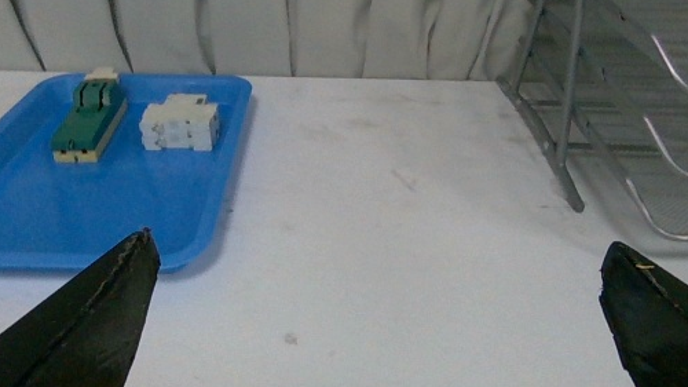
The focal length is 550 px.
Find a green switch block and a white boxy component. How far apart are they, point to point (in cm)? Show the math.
Green switch block: at (90, 120), depth ≈ 60.2 cm
White boxy component: at (180, 123), depth ≈ 58.9 cm
Offset in the image plane ≈ 10.4 cm
Depth offset = 60.2 - 58.9 = 1.3 cm
Straight-line distance = sqrt(offset in the image plane^2 + depth offset^2) = sqrt(10.4^2 + 1.3^2) = 10.5 cm
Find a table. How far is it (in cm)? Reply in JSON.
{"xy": [405, 238], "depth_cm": 48.4}
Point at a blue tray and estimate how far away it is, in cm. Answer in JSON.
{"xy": [21, 211], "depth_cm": 50.9}
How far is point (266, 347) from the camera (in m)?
0.39
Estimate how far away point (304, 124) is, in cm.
64.7
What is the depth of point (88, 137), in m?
0.58
